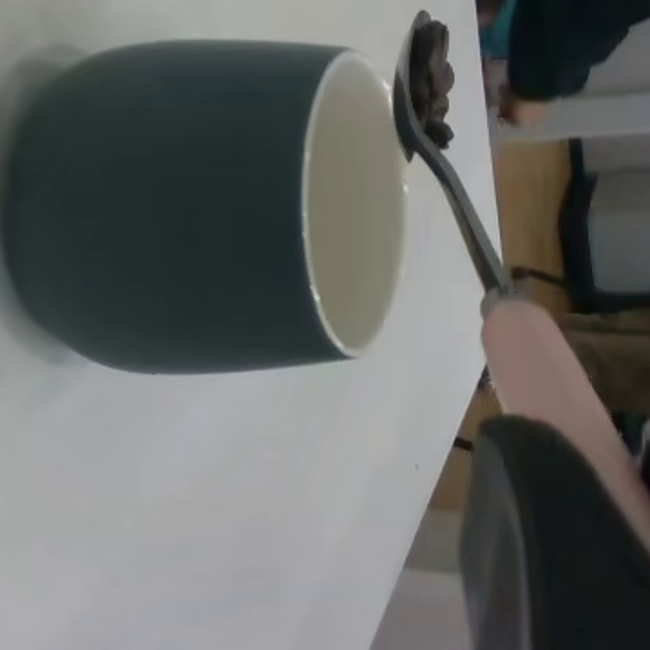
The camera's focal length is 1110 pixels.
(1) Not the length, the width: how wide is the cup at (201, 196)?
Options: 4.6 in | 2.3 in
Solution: 4.6 in
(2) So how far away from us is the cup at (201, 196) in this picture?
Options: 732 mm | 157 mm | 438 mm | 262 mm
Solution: 262 mm
